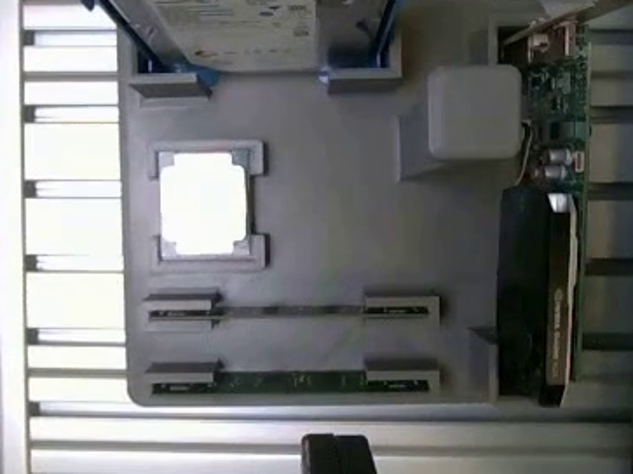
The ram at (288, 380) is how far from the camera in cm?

About 34.6 cm

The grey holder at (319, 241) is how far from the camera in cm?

About 35.3 cm

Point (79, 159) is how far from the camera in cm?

About 35.9 cm

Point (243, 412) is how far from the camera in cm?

About 36.6 cm

